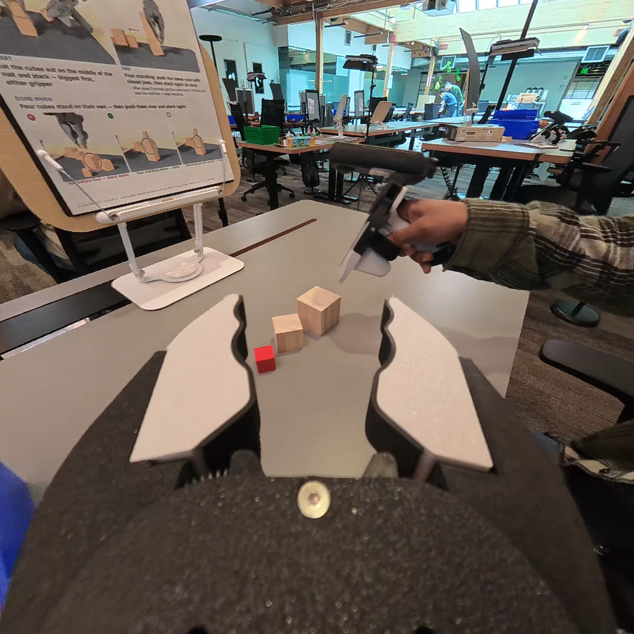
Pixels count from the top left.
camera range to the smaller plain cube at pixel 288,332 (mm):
375
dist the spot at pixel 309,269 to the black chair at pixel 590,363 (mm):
530
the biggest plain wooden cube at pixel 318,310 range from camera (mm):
396
